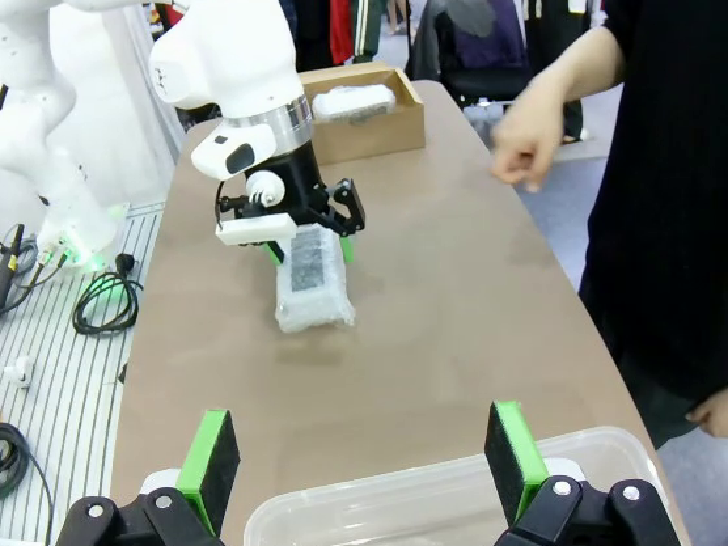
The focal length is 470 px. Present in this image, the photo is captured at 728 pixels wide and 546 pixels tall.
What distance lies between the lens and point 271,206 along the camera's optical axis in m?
0.494

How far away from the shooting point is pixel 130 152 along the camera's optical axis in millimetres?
1867

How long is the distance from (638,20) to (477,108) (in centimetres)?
242.3

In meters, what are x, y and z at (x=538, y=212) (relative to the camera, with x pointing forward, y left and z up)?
(2.059, -0.792, 0.274)

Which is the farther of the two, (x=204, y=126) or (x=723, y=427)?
(x=204, y=126)

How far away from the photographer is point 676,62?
16.90 inches

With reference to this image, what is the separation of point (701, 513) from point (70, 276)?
1814 millimetres

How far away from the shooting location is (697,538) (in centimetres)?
99.2

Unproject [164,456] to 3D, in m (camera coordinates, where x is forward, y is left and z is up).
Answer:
(0.478, 0.224, -0.206)

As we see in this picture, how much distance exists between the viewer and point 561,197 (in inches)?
83.53

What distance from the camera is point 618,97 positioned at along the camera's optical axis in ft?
9.352

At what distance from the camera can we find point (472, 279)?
616 mm

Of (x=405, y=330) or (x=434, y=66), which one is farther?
(x=434, y=66)

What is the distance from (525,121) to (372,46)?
1409mm

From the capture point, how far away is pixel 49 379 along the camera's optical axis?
0.728 m

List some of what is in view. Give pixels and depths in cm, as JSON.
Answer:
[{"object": "tub", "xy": [393, 513], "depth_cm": 37.9}]

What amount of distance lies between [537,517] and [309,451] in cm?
42.1

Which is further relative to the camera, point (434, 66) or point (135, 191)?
point (434, 66)
